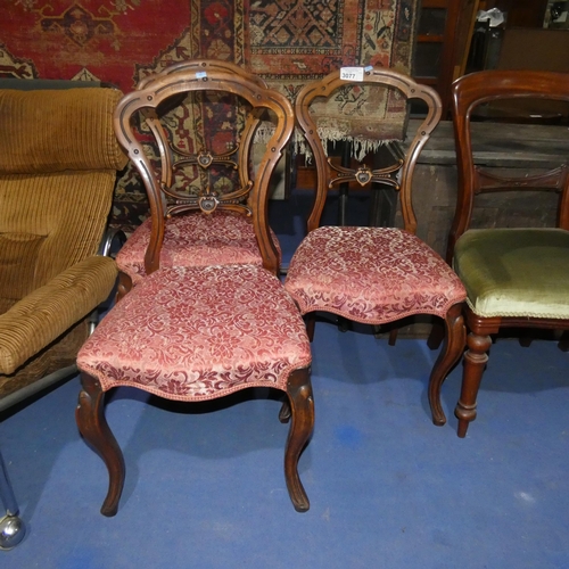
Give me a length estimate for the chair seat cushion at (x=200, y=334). 0.43 metres
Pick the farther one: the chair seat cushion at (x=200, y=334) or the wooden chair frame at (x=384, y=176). the wooden chair frame
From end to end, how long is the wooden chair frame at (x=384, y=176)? 0.87 metres
